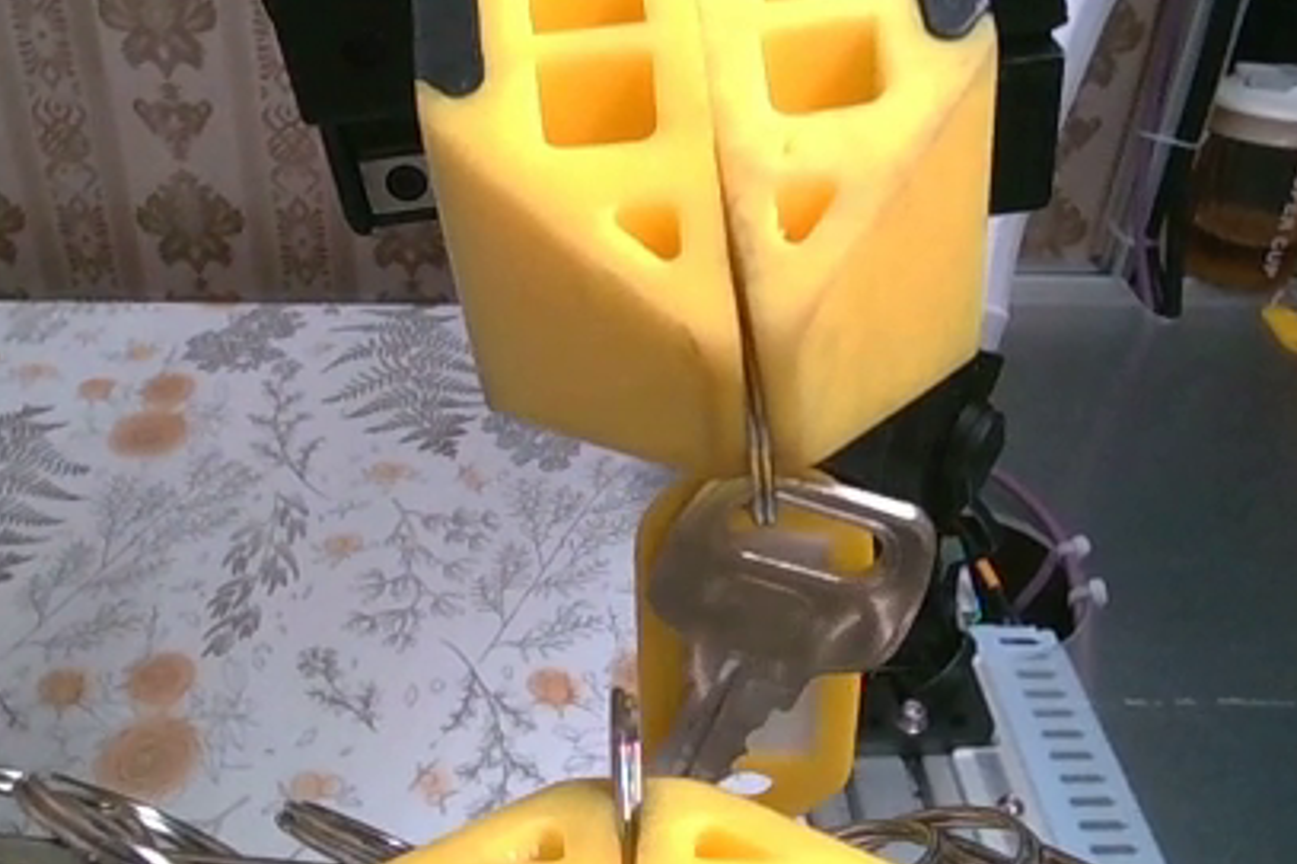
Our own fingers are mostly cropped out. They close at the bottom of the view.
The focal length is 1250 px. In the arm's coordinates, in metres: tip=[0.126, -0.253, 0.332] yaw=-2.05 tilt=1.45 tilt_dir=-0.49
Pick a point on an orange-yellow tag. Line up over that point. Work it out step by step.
Orange-yellow tag: pixel (801, 722)
Spot straight below the gripper: below the image
Error right in the image ≈ 0.017 m
Error up in the image ≈ 0.022 m
Image right, in the arm's axes = (cos(yaw), sin(yaw)) = (cos(-2.05), sin(-2.05)) = (-0.461, -0.887)
Image up, in the arm's axes = (-sin(yaw), cos(yaw)) = (0.887, -0.461)
Move = error right × image right + error up × image up = 0.017 × (-0.461, -0.887) + 0.022 × (0.887, -0.461) = (0.012, -0.025) m
New position = tip + move = (0.126, -0.253) + (0.012, -0.025) = (0.138, -0.278) m
Length of the move = √(0.012² + (-0.025)²) = 0.028 m
Already lined up (within 0.02 m)? 0.028 ≥ 0.02, so no
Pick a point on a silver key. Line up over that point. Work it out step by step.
Silver key: pixel (779, 578)
Spot straight below the gripper: below the image
Error right in the image ≈ 0.013 m
Error up in the image ≈ 0.020 m
Image right, in the arm's axes = (cos(yaw), sin(yaw)) = (cos(-2.05), sin(-2.05)) = (-0.461, -0.887)
Image up, in the arm's axes = (-sin(yaw), cos(yaw)) = (0.887, -0.461)
Move = error right × image right + error up × image up = 0.013 × (-0.461, -0.887) + 0.020 × (0.887, -0.461) = (0.012, -0.021) m
New position = tip + move = (0.126, -0.253) + (0.012, -0.021) = (0.138, -0.274) m
Length of the move = √(0.012² + (-0.021)²) = 0.024 m
Already lined up (within 0.02 m)? 0.024 ≥ 0.02, so no
